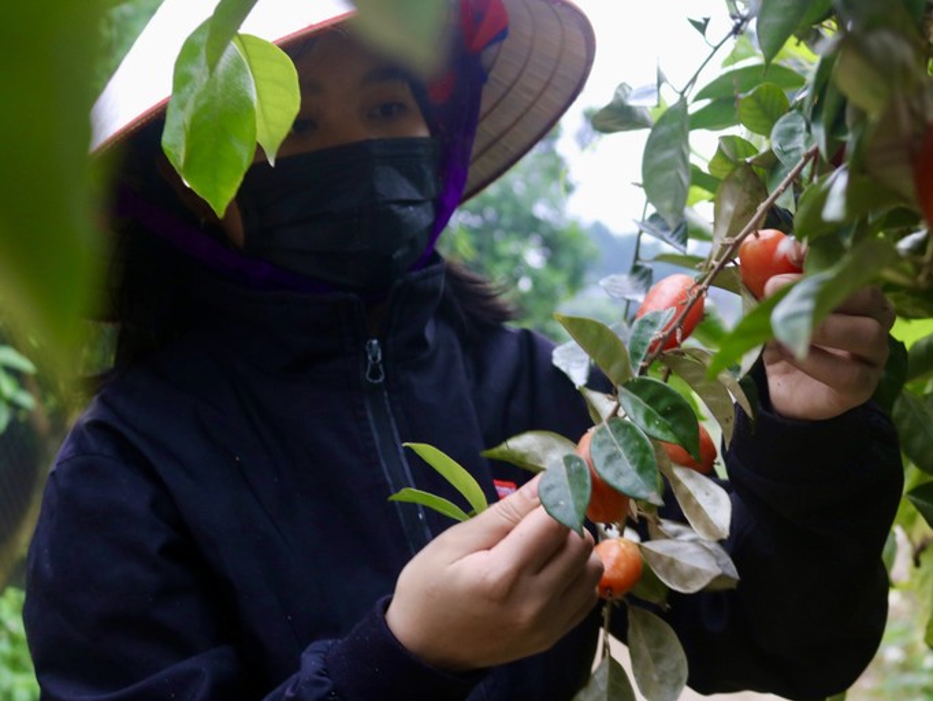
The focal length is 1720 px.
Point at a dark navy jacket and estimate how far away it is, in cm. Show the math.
Pixel: (312, 540)
Edges: (38, 526), (887, 533)
Size in the image = √((887 − 38)² + (533 − 526)²) = 849 px
Actual size ≈ 58.5 cm
Distance from the camera = focal length × actual size ÷ size in the image = 1720 × 58.5 ÷ 849 = 118.5 cm
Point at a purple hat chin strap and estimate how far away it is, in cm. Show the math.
Pixel: (211, 248)
Edges: (115, 201), (331, 289)
Size in the image = √((331 − 115)² + (289 − 201)²) = 233 px
Actual size ≈ 17.0 cm
Distance from the camera = focal length × actual size ÷ size in the image = 1720 × 17.0 ÷ 233 = 125.5 cm
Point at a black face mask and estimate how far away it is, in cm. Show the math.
Pixel: (345, 211)
Edges: (244, 226), (437, 196)
Size in the image = √((437 − 244)² + (226 − 196)²) = 195 px
Actual size ≈ 14.0 cm
Distance from the camera = focal length × actual size ÷ size in the image = 1720 × 14.0 ÷ 195 = 123.5 cm
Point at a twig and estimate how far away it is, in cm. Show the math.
Pixel: (729, 255)
Edges: (639, 373), (814, 145)
Size in the image = √((814 − 639)² + (373 − 145)²) = 287 px
Actual size ≈ 14.7 cm
Distance from the camera = focal length × actual size ÷ size in the image = 1720 × 14.7 ÷ 287 = 88.1 cm
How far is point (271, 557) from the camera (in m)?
1.198
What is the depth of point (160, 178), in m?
1.300
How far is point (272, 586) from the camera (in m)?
1.189
